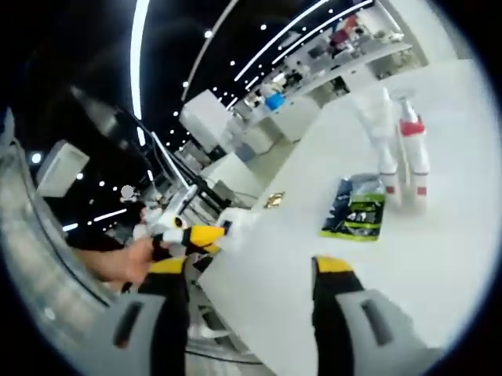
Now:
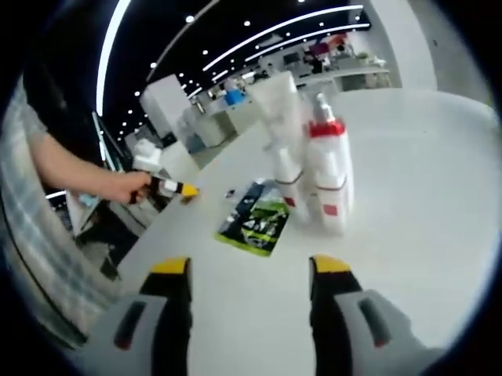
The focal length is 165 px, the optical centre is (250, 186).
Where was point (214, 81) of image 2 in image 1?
[247, 89]
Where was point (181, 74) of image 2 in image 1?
[215, 88]
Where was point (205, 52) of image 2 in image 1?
[232, 62]
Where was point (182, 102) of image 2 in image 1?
[223, 114]
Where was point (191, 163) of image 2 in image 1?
[249, 172]
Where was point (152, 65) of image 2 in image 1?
[184, 84]
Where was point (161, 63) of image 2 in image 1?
[192, 81]
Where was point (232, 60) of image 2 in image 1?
[260, 66]
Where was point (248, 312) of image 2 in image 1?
hidden
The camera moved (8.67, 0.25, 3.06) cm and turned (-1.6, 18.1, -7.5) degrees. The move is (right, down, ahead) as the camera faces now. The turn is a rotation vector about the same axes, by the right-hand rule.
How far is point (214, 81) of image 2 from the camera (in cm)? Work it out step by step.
Match in image 1: (247, 89)
Lens distortion: too large to triangulate
Estimated depth ≈ 443.3 cm
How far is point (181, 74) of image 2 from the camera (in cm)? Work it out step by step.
Match in image 1: (215, 88)
Lens distortion: too large to triangulate
Estimated depth ≈ 388.7 cm
